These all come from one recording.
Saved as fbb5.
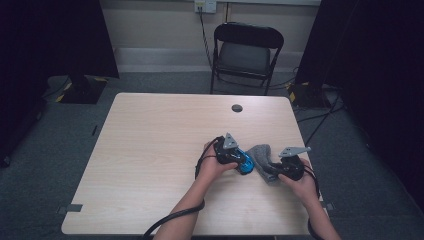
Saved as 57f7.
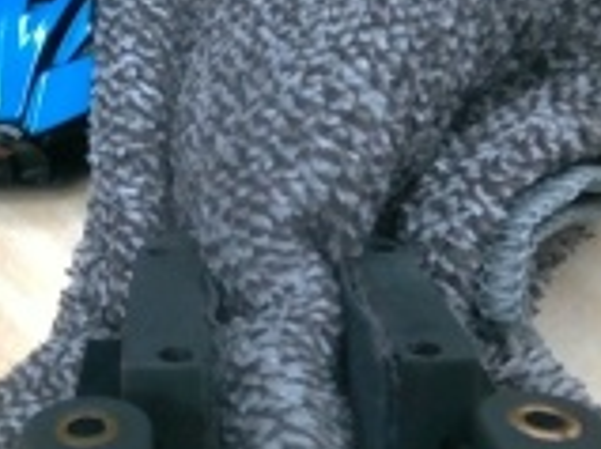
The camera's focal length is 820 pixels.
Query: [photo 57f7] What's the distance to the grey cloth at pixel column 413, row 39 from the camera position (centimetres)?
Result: 8.8
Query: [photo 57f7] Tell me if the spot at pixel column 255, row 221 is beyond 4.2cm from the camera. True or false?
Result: true
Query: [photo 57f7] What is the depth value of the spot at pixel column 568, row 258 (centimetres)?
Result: 13.2
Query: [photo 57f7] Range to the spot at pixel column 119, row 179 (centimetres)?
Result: 9.4
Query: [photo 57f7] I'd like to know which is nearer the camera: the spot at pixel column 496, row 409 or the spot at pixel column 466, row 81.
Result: spot at pixel column 496, row 409
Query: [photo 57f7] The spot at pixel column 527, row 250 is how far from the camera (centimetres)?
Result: 9.3
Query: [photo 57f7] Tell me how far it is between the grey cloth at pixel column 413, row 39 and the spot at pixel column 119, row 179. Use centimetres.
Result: 3.6
